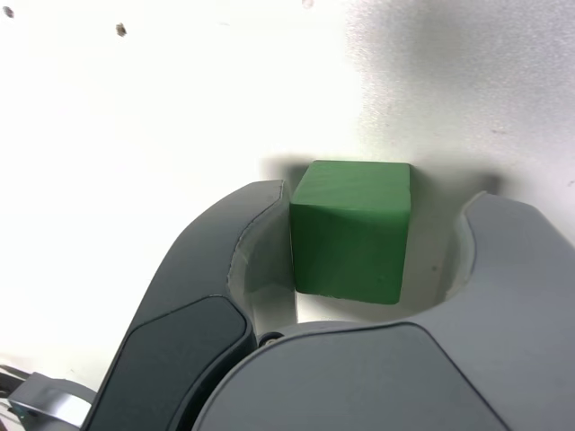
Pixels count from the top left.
The green cube measures 3.8 cm across.
The range from the camera to the green cube is 11.4 cm.
The longest measurement of the green cube is around 5.4 cm.
